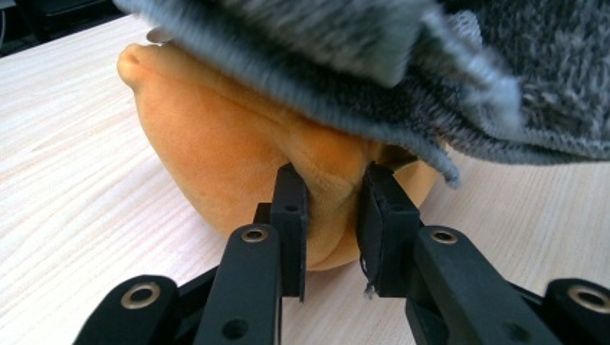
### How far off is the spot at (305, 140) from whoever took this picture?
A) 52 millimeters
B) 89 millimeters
B) 89 millimeters

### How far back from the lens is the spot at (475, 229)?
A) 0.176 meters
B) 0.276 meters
A) 0.176 meters

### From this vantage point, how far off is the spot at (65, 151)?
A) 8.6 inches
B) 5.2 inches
A) 8.6 inches

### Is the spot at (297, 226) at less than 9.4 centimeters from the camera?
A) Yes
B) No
A) Yes

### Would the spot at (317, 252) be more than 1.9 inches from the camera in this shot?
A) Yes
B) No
A) Yes

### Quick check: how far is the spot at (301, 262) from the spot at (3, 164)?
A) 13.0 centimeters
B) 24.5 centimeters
B) 24.5 centimeters

